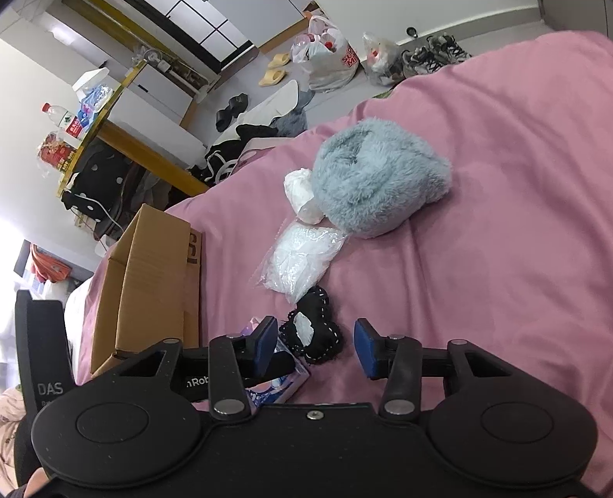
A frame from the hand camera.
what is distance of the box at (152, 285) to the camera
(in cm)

25.3

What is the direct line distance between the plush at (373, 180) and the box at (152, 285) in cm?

22.5

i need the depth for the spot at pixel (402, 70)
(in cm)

81.6

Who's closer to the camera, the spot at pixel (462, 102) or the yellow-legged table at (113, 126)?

spot at pixel (462, 102)

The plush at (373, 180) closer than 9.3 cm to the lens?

No.

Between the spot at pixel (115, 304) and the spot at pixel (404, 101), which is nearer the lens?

spot at pixel (404, 101)

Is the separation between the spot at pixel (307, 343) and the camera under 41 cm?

Yes.

